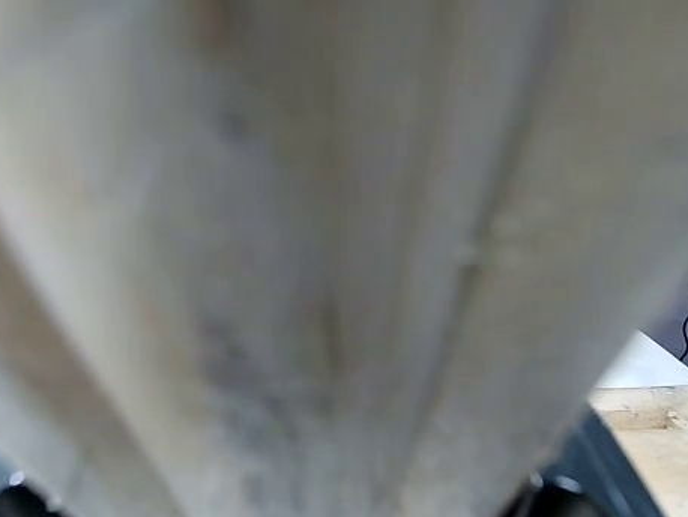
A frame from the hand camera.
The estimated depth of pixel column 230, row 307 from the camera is 0.045 m.
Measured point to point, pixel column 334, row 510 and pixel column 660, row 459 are 0.233 m apart.
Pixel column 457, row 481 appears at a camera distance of 0.057 m.
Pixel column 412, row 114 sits 0.040 m from the camera.
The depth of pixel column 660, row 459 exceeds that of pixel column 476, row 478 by 0.168 m.
